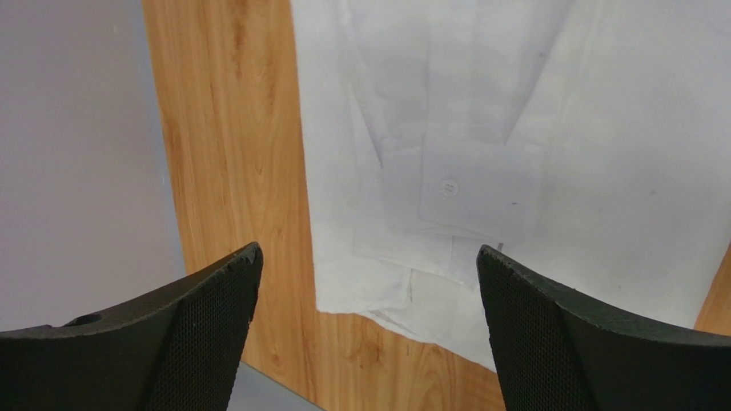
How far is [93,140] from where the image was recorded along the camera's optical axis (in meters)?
0.359

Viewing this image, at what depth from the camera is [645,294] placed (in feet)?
0.674

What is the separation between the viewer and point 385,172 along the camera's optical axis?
27.0cm

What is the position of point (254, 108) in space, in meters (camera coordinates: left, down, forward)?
(0.100, -0.087, 0.320)

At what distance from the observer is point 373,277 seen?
0.302m

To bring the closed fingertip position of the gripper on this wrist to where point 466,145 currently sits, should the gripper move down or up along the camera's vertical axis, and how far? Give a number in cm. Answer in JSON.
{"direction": "up", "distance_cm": 5.9}

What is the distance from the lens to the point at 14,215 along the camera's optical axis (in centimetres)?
32.4

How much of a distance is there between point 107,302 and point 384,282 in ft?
1.072

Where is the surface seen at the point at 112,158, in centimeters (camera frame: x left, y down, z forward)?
(26.6, -5.2, 37.8)

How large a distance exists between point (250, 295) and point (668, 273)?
21.3 cm

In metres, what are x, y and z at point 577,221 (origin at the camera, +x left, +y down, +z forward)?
(-0.119, 0.007, 0.213)

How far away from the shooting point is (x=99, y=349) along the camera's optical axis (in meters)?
0.060

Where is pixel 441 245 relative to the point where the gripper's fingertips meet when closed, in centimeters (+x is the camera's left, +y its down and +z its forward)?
(-5.1, 0.7, 11.5)

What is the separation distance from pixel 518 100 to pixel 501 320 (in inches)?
5.48

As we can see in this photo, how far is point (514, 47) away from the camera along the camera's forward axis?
7.99 inches

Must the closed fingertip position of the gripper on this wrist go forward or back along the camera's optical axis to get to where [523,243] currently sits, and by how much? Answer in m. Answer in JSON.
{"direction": "forward", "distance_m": 0.083}

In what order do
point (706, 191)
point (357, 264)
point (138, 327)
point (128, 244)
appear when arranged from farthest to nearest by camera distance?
point (128, 244), point (357, 264), point (706, 191), point (138, 327)

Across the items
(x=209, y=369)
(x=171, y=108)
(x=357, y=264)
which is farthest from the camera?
(x=171, y=108)

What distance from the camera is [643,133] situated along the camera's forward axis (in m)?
0.185

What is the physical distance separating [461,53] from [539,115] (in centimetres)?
5.8

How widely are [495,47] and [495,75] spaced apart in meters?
0.015

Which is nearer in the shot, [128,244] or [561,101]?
[561,101]

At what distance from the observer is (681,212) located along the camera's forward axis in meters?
0.186

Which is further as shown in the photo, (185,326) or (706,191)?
(706,191)

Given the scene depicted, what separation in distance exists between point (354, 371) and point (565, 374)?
30.5cm

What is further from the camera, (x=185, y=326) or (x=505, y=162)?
(x=505, y=162)

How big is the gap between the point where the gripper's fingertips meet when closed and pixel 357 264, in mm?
159
